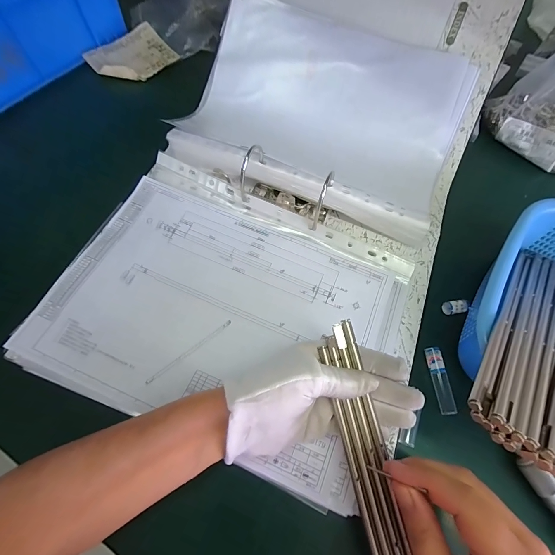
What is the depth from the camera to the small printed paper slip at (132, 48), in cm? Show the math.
Edge pixels: (96, 73), (162, 38)
True span across the view ≈ 10.4 cm
Span in pixels = √((162 − 96)² + (73 − 38)²) = 75 px
Focal length ≈ 300 px
Distance from the camera = focal length × true span / span in pixels = 300 × 10.4 / 75 = 41.6 cm
